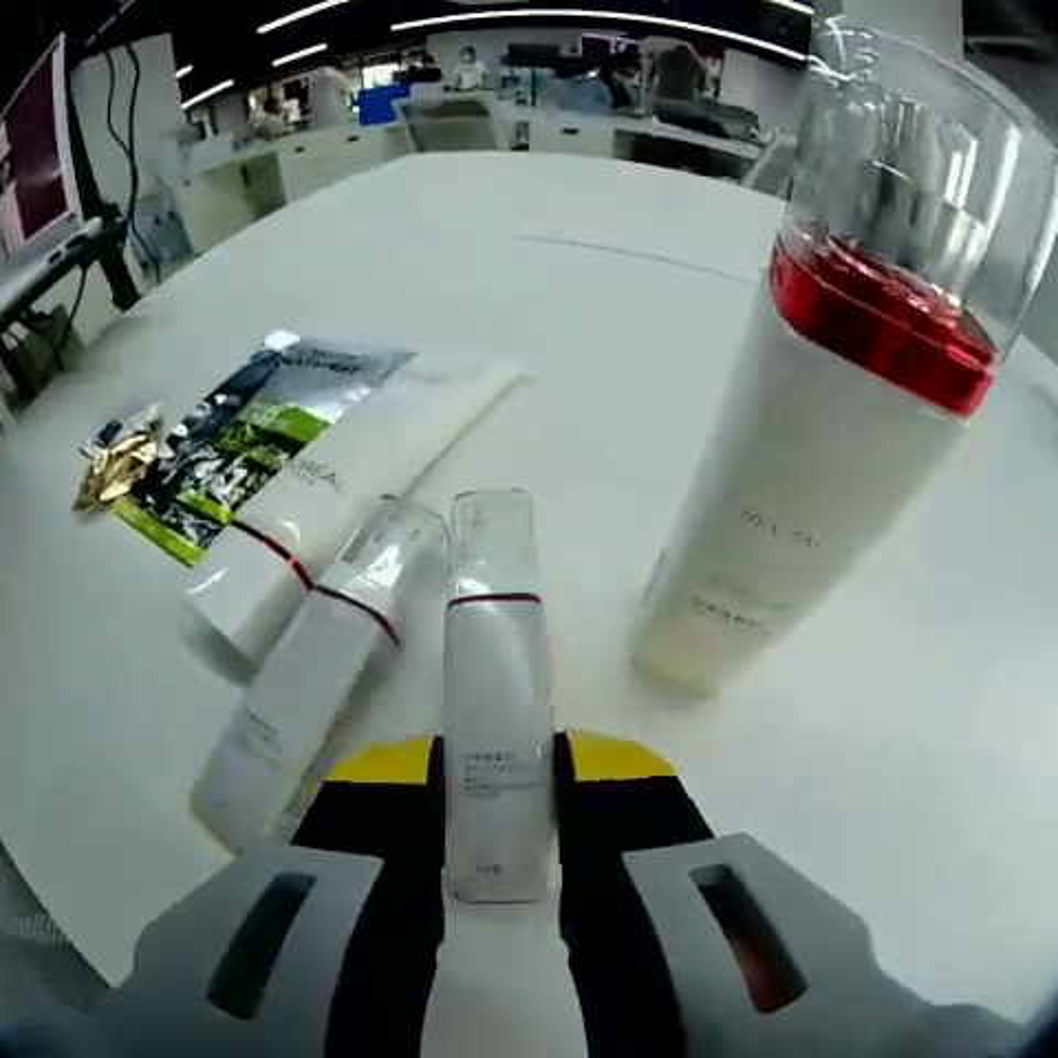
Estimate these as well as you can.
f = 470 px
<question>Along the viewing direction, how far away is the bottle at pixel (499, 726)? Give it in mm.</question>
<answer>~107 mm.</answer>
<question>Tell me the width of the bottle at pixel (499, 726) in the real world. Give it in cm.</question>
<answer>~2.6 cm.</answer>
